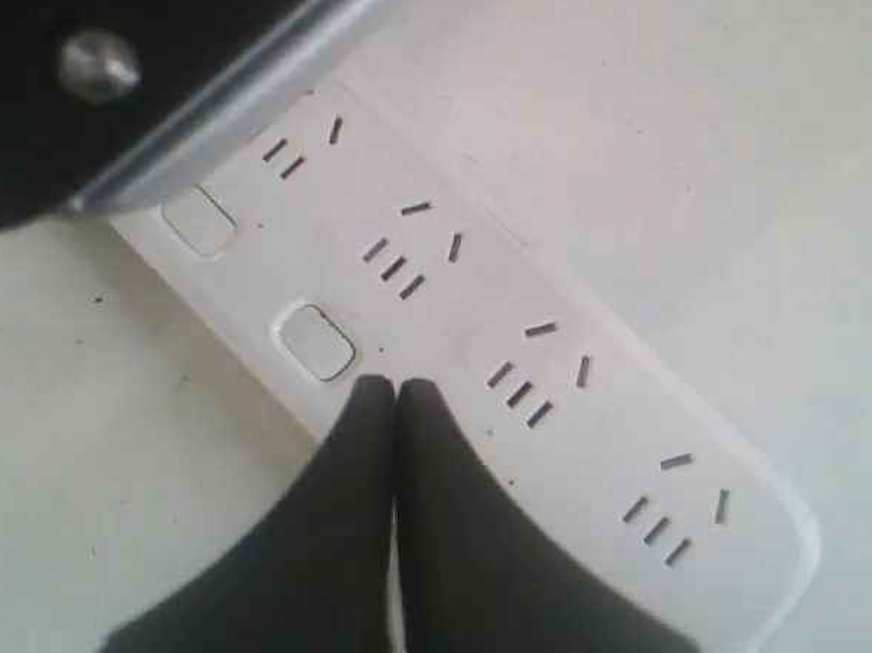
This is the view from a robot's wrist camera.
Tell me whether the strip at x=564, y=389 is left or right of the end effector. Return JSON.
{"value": "right"}
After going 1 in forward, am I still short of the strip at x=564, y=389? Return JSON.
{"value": true}
